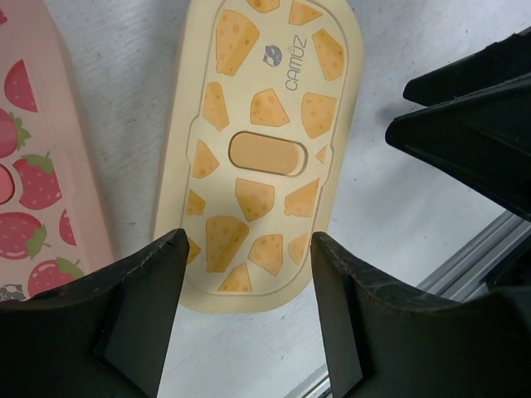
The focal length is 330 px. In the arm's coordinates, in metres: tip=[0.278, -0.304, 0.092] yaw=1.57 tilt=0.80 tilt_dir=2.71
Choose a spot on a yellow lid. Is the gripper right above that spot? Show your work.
Yellow lid: at (263, 157)
Where the gripper would land: (227, 224)
Offset right in the picture ≈ 0.020 m
Offset up in the picture ≈ 0.035 m
Picture right, in the arm's axes = (cos(yaw), sin(yaw)) = (cos(1.57), sin(1.57)) = (0.001, 1.000)
Picture up, in the arm's axes = (-sin(yaw), cos(yaw)) = (-1.000, 0.001)
Move = offset right · picture right + offset up · picture up = 0.020 · (0.001, 1.000) + 0.035 · (-1.000, 0.001) = (-0.035, 0.020) m
New position = tip + move = (0.278, -0.304) + (-0.035, 0.020) = (0.243, -0.284) m
Length of the move = √((-0.035)² + 0.020²) = 0.040 m
Lined up (within 0.02 m)? 0.040 ≥ 0.02, so no
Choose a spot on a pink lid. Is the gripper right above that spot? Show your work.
Pink lid: at (28, 142)
Where the gripper would land: (227, 224)
Offset right in the picture ≈ -0.088 m
Offset up in the picture ≈ 0.044 m
Picture right, in the arm's axes = (cos(yaw), sin(yaw)) = (cos(1.57), sin(1.57)) = (0.001, 1.000)
Picture up, in the arm's axes = (-sin(yaw), cos(yaw)) = (-1.000, 0.001)
Move = offset right · picture right + offset up · picture up = -0.088 · (0.001, 1.000) + 0.044 · (-1.000, 0.001) = (-0.044, -0.088) m
New position = tip + move = (0.278, -0.304) + (-0.044, -0.088) = (0.234, -0.392) m
Length of the move = √((-0.044)² + (-0.088)²) = 0.098 m
Lined up (within 0.02 m)? 0.098 ≥ 0.02, so no
